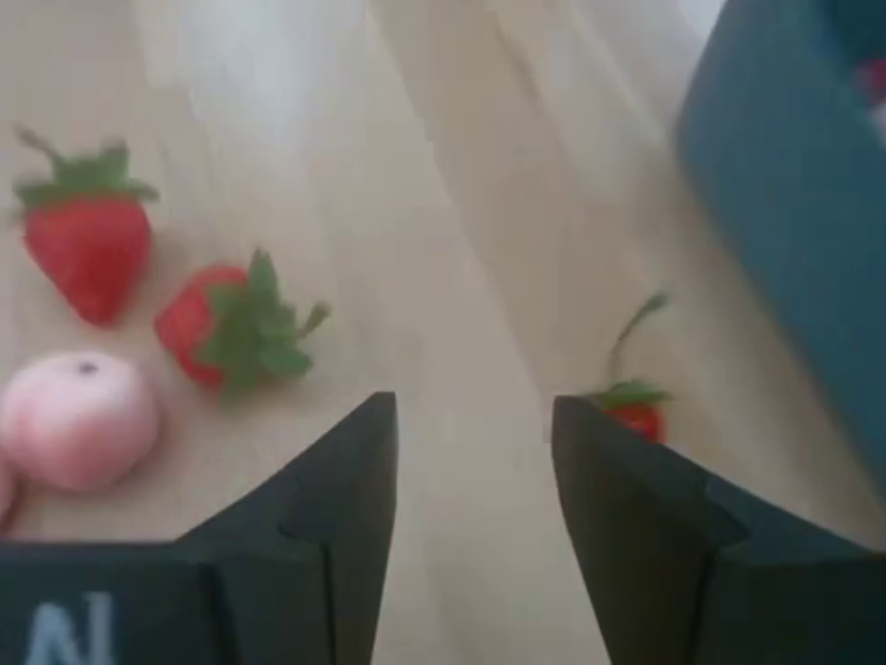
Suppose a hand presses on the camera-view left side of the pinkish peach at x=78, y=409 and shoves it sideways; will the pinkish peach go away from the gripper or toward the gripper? Toward the gripper
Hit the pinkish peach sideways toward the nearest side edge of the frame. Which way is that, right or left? Left
